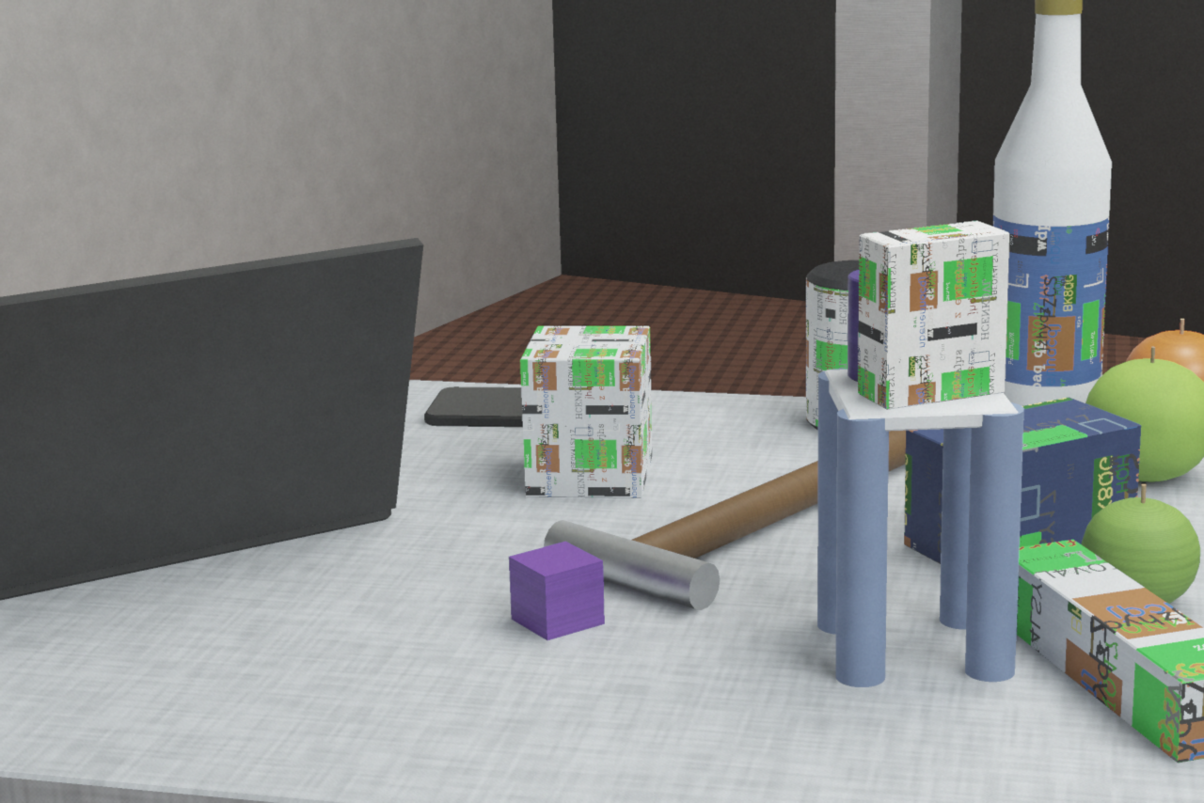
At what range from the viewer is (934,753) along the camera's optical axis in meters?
0.979

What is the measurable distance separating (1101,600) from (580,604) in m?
0.273

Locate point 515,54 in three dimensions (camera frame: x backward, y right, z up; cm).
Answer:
(-509.7, -21.0, 84.9)

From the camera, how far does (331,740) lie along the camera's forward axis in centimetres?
100.9

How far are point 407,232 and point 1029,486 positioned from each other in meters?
3.696

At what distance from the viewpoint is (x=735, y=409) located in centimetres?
150.5

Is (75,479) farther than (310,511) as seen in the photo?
No

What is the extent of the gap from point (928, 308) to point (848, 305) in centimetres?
6.0

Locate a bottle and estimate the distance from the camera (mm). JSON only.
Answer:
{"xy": [1053, 222], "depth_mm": 1367}

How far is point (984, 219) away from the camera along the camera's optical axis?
189.01 inches

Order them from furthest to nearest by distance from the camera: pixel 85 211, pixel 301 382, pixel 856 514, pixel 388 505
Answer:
pixel 85 211 → pixel 388 505 → pixel 301 382 → pixel 856 514

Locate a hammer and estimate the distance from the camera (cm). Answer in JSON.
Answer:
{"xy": [700, 535], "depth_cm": 121.0}

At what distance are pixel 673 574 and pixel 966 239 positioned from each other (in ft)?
0.853

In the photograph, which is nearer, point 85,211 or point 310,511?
point 310,511

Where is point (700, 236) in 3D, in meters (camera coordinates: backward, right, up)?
(-5.183, 0.244, 0.410)

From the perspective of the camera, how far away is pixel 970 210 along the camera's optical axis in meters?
4.812

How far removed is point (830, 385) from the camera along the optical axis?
1073 millimetres

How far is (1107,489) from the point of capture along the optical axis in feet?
3.974

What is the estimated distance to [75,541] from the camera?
3.917 ft
